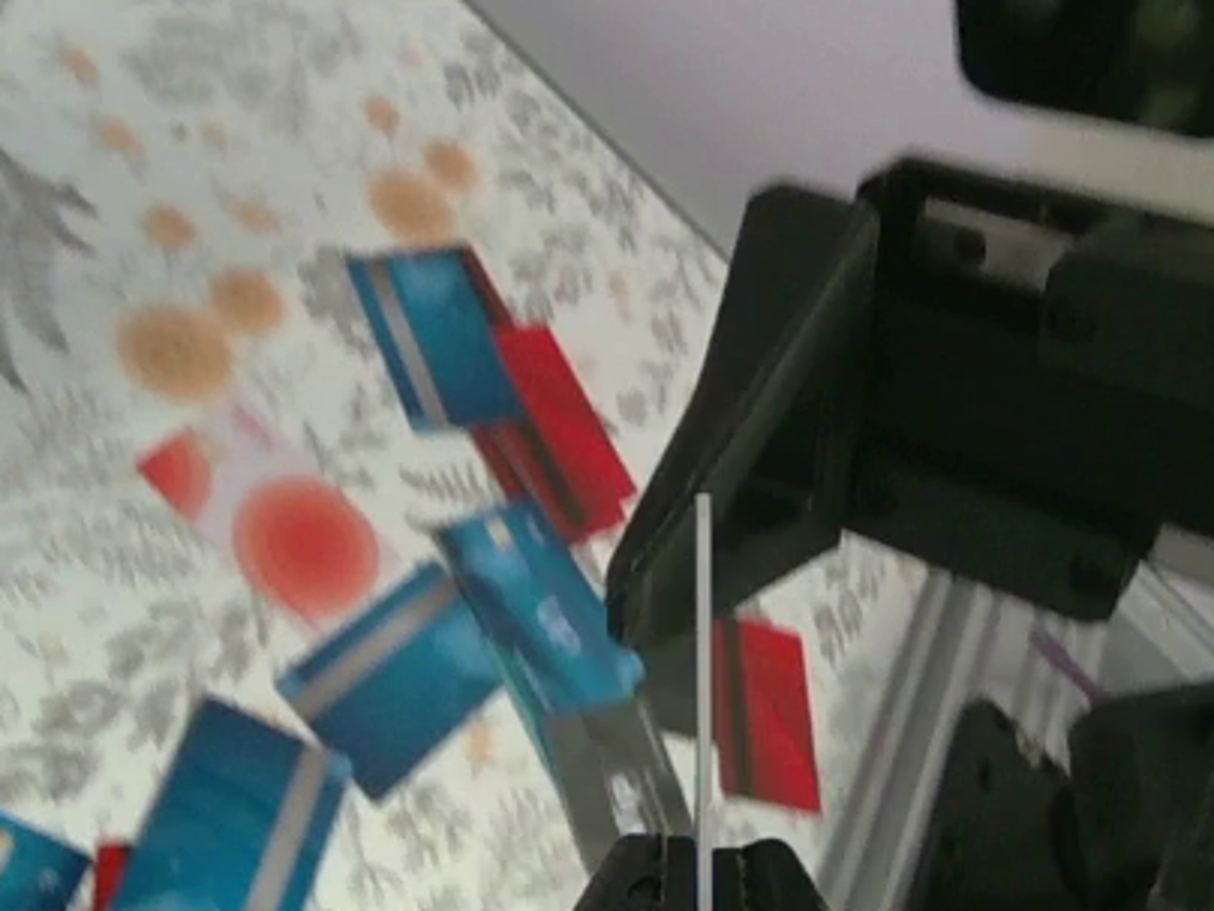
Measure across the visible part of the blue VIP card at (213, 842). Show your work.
Real size: about 5.3 cm
Endpoints: (149, 813), (310, 888)
Size in pixels = sqrt((310 - 149)^2 + (888 - 813)^2) = 178 px
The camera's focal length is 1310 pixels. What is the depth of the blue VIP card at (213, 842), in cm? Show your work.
Distance = focal length * real size / size in pixels = 1310 * 5.3 / 178 = 39.0 cm
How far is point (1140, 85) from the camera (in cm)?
18.1
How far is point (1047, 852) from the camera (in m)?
0.522
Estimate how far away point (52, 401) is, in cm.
42.3
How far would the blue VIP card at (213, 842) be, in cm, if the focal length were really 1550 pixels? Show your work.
Distance = focal length * real size / size in pixels = 1550 * 5.3 / 178 = 46.2 cm
